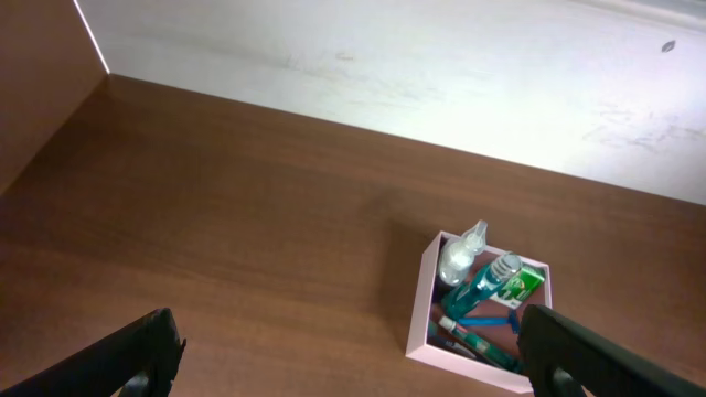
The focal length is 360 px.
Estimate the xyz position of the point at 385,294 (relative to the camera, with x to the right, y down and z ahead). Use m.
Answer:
(0.053, 0.165, 0.619)

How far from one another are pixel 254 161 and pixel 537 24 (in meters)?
0.566

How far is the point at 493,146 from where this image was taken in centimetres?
82.4

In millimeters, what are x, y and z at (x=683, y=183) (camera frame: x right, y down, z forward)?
(776, -38, 837)

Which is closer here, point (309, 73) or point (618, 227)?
point (309, 73)

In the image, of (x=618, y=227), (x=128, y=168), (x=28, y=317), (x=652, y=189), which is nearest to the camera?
(x=28, y=317)

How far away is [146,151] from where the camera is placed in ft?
2.281

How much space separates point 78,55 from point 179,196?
36.0 cm

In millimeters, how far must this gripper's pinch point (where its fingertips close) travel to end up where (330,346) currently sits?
503

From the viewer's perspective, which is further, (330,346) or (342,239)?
(342,239)

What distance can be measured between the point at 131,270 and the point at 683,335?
3.266ft

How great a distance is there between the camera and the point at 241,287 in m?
0.584

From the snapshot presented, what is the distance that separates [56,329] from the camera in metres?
0.506

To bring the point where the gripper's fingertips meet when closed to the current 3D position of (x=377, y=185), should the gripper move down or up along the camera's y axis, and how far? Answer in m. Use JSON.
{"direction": "up", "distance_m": 0.062}

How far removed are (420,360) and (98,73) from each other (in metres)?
0.866

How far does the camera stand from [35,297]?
0.523 m

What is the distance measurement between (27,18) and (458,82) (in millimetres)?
746

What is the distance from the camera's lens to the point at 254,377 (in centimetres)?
51.5

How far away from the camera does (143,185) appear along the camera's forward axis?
2.146 feet

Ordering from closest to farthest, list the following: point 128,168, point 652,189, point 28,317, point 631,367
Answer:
1. point 631,367
2. point 28,317
3. point 128,168
4. point 652,189

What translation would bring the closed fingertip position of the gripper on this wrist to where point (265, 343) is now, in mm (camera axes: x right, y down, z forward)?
(-135, 185, 448)

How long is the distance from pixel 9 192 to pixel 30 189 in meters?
0.029

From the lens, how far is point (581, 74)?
649 mm

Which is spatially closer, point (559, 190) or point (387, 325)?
point (387, 325)

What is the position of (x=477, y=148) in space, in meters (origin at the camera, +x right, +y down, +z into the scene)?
(0.285, -0.119, 0.834)

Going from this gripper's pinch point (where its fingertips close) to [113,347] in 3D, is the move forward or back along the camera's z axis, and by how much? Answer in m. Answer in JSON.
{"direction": "back", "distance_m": 0.024}

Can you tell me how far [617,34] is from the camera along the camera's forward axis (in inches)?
22.92
